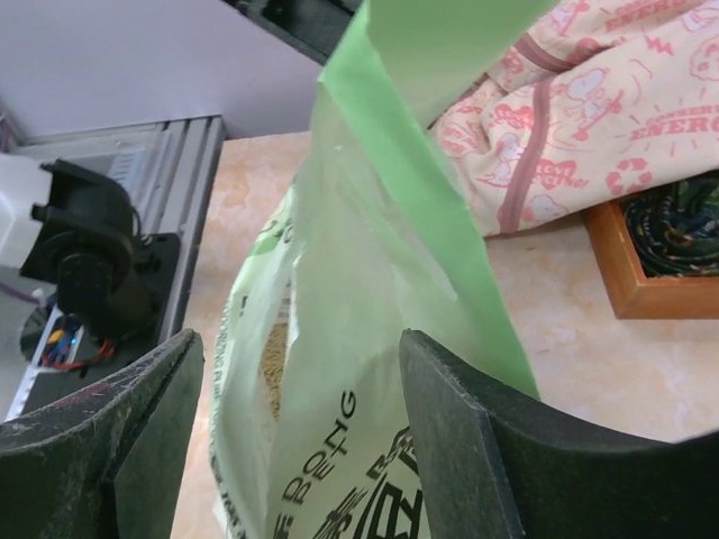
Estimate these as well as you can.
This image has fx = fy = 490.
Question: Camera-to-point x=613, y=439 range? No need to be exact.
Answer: 7 cm

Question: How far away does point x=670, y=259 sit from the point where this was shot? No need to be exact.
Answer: 37 cm

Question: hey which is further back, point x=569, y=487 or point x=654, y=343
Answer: point x=654, y=343

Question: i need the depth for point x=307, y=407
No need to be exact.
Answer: 14 cm

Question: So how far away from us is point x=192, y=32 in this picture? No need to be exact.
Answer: 54 cm

